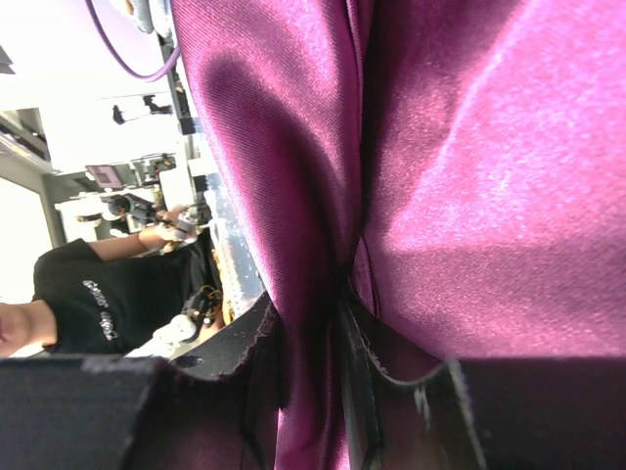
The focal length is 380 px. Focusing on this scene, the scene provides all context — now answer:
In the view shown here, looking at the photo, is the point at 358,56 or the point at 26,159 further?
the point at 26,159

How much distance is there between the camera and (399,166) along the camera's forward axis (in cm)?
9.8

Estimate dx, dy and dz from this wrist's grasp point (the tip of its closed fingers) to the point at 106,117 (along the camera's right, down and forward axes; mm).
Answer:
(-1433, -850, 2432)

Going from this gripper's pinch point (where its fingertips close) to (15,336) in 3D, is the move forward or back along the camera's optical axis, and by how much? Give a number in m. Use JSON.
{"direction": "forward", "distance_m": 0.634}

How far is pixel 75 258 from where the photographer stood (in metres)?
0.94

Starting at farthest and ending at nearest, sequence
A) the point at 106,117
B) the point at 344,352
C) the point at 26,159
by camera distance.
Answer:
the point at 26,159 → the point at 106,117 → the point at 344,352

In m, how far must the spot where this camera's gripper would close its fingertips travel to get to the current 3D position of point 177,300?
1.03

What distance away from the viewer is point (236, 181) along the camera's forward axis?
102 millimetres

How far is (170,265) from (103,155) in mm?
2052

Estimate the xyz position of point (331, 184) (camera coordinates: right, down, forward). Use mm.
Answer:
(4, -15, 108)

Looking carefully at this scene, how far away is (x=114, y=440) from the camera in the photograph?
32 mm

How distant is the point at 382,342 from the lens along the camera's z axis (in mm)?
87

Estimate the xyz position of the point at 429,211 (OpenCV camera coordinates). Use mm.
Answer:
(27, -7, 90)

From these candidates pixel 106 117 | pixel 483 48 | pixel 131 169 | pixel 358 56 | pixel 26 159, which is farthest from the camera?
pixel 26 159

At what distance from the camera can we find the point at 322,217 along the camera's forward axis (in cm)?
11.4

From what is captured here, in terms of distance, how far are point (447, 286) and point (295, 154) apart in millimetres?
51

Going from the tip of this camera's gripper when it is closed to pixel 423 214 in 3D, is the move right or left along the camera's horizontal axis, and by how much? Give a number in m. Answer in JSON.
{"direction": "right", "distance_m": 0.027}

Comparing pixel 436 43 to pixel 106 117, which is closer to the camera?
pixel 436 43

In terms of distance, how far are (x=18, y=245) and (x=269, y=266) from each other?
14.774 feet

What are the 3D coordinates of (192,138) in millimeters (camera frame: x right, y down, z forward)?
(-239, -193, 732)

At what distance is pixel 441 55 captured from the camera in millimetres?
75

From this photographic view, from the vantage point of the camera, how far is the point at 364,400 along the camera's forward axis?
8.4 cm

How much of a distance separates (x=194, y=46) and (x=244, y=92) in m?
0.01

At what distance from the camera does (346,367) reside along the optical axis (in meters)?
0.11

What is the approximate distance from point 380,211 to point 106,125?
299.1 centimetres

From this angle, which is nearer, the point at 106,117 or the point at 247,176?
the point at 247,176
